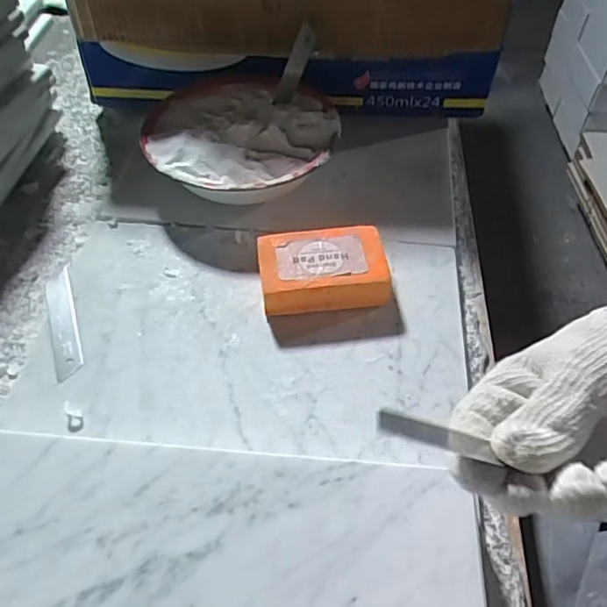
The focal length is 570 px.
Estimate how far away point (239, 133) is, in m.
0.48
